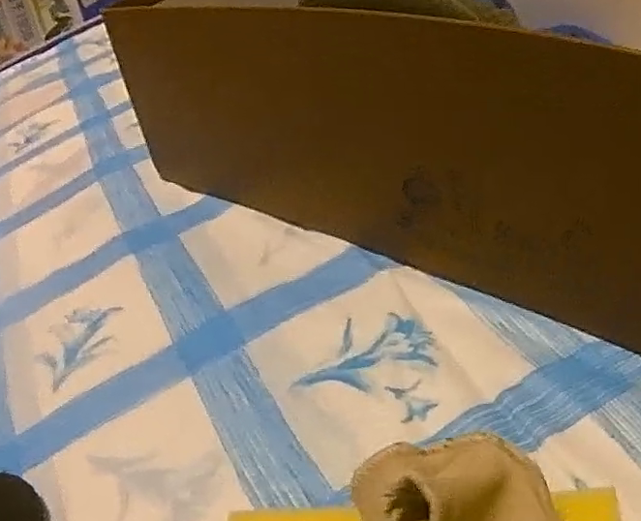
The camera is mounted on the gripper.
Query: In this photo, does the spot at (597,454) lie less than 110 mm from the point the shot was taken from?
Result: nope
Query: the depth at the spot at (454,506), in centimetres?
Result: about 12.1 cm
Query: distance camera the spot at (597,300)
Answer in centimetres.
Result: about 24.7 cm
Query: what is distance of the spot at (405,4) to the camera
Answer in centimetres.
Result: about 35.6 cm
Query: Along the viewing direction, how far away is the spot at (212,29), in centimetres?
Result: about 32.4 cm
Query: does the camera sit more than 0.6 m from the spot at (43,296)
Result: nope
